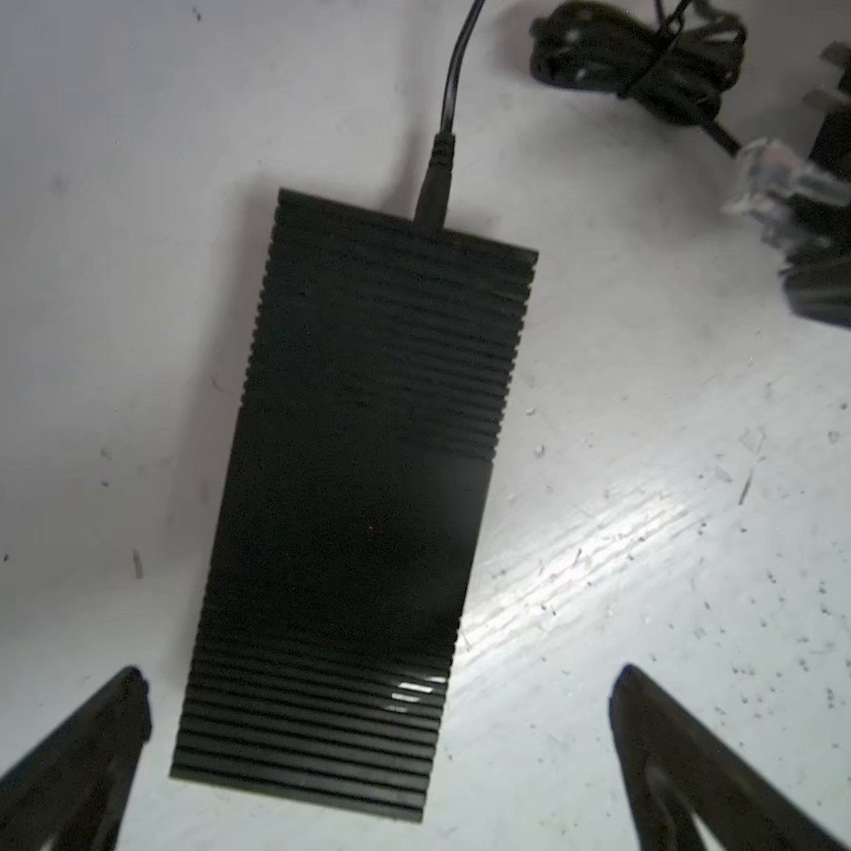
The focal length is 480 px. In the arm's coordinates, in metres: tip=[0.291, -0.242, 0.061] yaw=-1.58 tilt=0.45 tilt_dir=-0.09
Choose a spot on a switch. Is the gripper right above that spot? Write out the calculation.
Switch: at (362, 501)
Where the gripper would land: (366, 625)
Error right in the picture ≈ -0.001 m
Error up in the picture ≈ 0.030 m
Picture right, in the arm's axes = (cos(yaw), sin(yaw)) = (cos(-1.58), sin(-1.58)) = (-0.009, -1.000)
Picture up, in the arm's axes = (-sin(yaw), cos(yaw)) = (1.000, -0.009)
Move = error right × picture right + error up × picture up = -0.001 × (-0.009, -1.000) + 0.030 × (1.000, -0.009) = (0.030, 0.001) m
New position = tip + move = (0.291, -0.242) + (0.030, 0.001) = (0.321, -0.241) m
Length of the move = √(0.030² + 0.001²) = 0.030 m
Lined up (within 0.02 m)? 0.030 ≥ 0.02, so no
